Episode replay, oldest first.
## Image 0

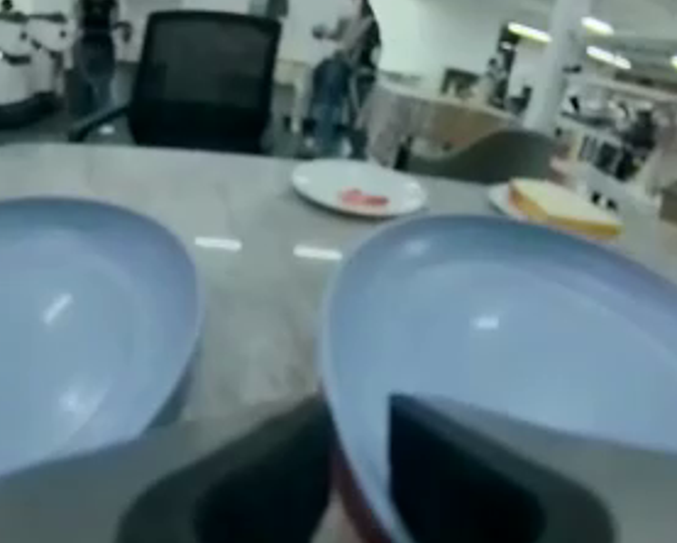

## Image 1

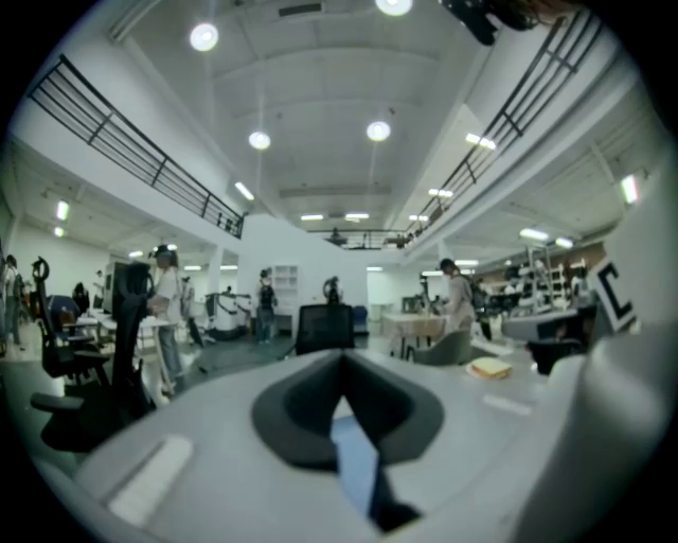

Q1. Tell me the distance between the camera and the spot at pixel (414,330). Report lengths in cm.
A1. 171.5 centimetres

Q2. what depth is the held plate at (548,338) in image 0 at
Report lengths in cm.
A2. 17.5 centimetres

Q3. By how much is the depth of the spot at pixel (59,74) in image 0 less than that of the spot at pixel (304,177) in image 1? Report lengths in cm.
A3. 294.6 centimetres

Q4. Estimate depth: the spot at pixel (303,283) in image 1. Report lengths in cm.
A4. 404.4 centimetres

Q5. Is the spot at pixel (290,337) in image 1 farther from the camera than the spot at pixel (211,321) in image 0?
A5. yep

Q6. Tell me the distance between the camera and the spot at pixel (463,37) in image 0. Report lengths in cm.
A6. 517.7 centimetres

